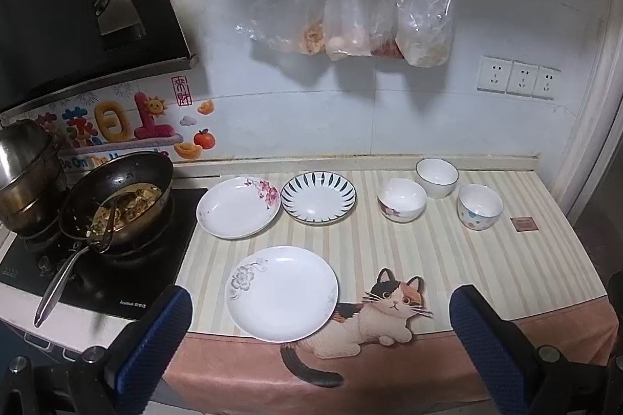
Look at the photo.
Question: Is the breadth of the blue-striped plate @ (318, 197) smaller than 5.1 inches?
a: No b: Yes
Answer: a

Question: Not the pixel distance, the real one: how far is the grey flower @ (283, 292) from the black cooktop @ (103, 273)?
a: 6 inches b: 10 inches c: 17 inches d: 28 inches
Answer: c

Question: How far do you reckon the pink-flowered plate @ (238, 208) is from the blue-striped plate @ (318, 197)?
a: 16 inches b: 34 inches c: 8 inches d: 71 inches
Answer: c

